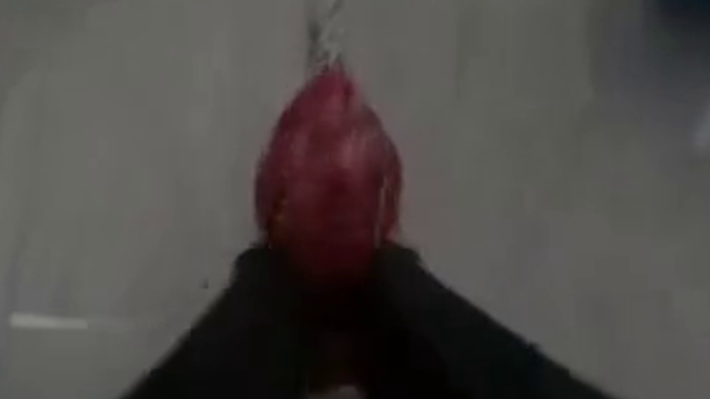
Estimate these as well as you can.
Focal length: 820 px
Of the point near x=327, y=176 and the point at x=613, y=329, which sits deeper in the scene?
=> the point at x=613, y=329
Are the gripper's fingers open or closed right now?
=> They're partly open, with a red object between their tips.
How far away does the point at x=683, y=121 sit from the point where this was shot (cm)?
=> ~13.0 centimetres
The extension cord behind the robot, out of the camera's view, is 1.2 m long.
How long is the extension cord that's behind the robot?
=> 1.2 m
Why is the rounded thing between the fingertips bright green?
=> It isn't green; the rounded thing between the fingertips is red.
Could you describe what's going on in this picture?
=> A dark two-fingered gripper reaches in from the bottom of the view, with a rounded red object between its fingertips. Behind it is a plain, greyish surface, with a dark patch in the top right corner. The picture is dim and rather blurry.
